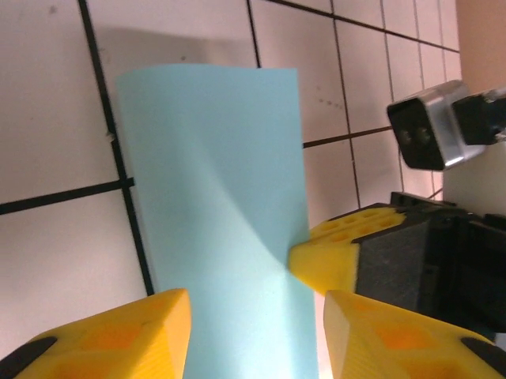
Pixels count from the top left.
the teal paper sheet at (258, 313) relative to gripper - 0 centimetres to the right; 6 centimetres down; 5 centimetres forward
